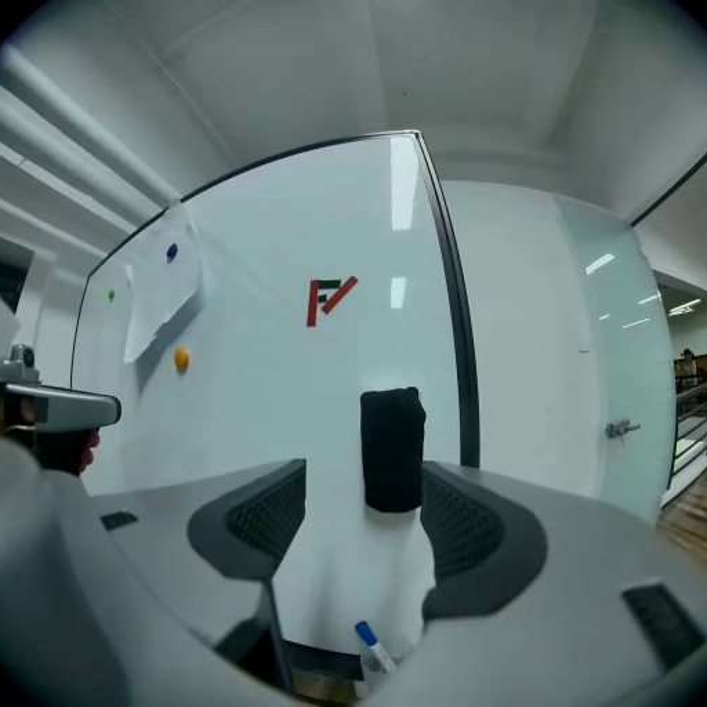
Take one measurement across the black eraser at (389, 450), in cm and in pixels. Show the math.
Real span ≈ 5.8 cm
Edge pixels: (362, 450), (423, 450)
Span in pixels = 423 − 362 = 61 px
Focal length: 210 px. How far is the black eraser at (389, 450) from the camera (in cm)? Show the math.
Distance = focal length × real span / span in pixels = 210 × 5.8 / 61 = 20.0 cm
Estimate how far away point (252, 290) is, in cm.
24.9
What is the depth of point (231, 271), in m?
0.26
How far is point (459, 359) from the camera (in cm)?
19.9
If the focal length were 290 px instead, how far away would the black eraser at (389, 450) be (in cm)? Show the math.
Distance = focal length × real span / span in pixels = 290 × 5.8 / 61 = 27.6 cm
